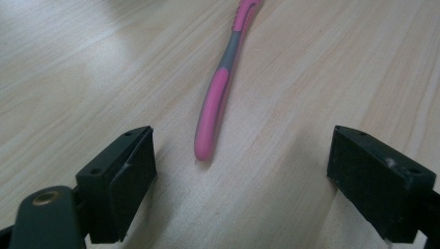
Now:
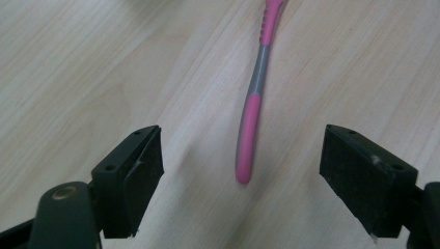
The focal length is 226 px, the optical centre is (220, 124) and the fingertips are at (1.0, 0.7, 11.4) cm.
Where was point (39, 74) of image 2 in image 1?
out of view
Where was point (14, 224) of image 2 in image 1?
out of view
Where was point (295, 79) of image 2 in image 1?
[267, 66]
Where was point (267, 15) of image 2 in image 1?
[240, 10]
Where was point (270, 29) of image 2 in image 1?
[242, 19]
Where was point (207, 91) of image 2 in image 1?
[174, 73]
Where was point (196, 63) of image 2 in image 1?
[167, 50]
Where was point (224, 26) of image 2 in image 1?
[199, 23]
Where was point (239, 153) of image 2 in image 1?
[199, 127]
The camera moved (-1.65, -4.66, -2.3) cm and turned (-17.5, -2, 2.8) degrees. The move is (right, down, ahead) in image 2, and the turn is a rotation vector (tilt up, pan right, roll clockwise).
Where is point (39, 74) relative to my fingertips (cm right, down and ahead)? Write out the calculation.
Match in image 1: out of view, so can't triangulate
Estimated depth ≈ 14.7 cm
Right of the camera = (x − centre x) × depth / focal length = (39 − 220) × 14.7 / 226 = -11.8 cm
Down from the camera = (y − centre y) × depth / focal length = (74 − 124) × 14.7 / 226 = -3.3 cm
From the fingertips = (right, down, depth) − fingertips = (-11.8, -3.3, 14.7) − (1.0, 0.7, 11.4) = (-12.8, -4.0, 3.3) cm
Would closing now pinch that exact spot? no
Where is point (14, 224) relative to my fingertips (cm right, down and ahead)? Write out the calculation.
Match in image 1: out of view, so can't triangulate
Estimated depth ≈ 12.9 cm
Right of the camera ≈ -11.9 cm
Down from the camera ≈ 5.8 cm
From the fingertips = (right, down, depth) − fingertips = (-11.9, 5.8, 12.9) − (1.0, 0.7, 11.4) = (-12.9, 5.1, 1.5) cm
Would closing now pinch that exact spot? no
